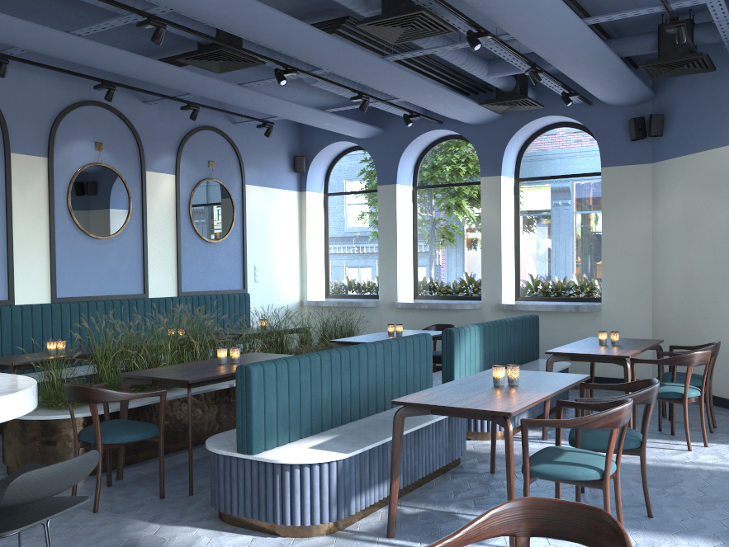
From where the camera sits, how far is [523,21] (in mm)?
5720

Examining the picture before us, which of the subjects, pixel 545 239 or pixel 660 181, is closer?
pixel 660 181

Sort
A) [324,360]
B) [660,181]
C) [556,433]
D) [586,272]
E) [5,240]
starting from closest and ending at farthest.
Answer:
[556,433], [324,360], [5,240], [660,181], [586,272]

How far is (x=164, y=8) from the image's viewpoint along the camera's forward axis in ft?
18.6

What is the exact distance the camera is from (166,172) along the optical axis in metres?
9.12

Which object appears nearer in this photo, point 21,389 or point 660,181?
point 21,389

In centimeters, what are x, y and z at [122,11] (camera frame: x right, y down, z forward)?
(-196, -212, 598)

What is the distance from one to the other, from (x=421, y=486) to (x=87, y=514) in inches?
83.7

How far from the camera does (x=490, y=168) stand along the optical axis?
9751 mm

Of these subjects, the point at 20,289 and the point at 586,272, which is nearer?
the point at 20,289

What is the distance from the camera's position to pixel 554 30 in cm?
598

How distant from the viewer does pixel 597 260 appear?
9.51 meters

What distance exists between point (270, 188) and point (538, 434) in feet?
19.5

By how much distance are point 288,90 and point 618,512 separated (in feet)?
24.9

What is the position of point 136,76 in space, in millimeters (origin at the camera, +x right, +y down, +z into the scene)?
(-2222, -1923, 7200)

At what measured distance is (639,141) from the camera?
8.74 metres

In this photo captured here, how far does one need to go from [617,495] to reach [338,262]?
8177 mm

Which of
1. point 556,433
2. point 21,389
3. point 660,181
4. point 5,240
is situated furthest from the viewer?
point 660,181

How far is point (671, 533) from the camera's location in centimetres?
399

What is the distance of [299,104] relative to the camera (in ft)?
29.1

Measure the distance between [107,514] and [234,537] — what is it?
94 centimetres

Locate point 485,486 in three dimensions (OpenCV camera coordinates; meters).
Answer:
(0.82, 1.44, 4.90)

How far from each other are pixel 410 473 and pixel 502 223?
5566 mm
